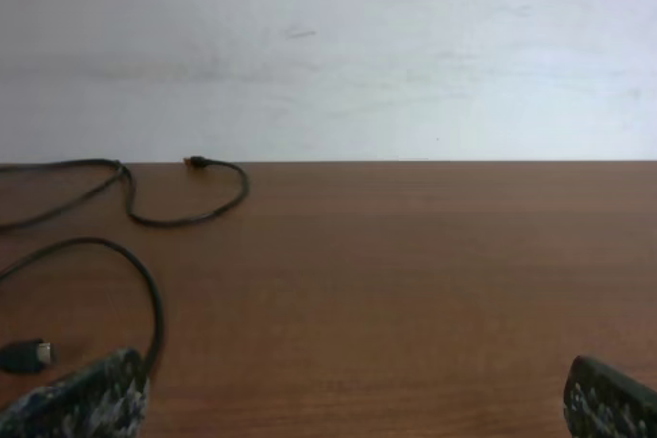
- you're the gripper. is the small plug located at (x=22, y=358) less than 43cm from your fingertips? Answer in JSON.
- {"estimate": true}
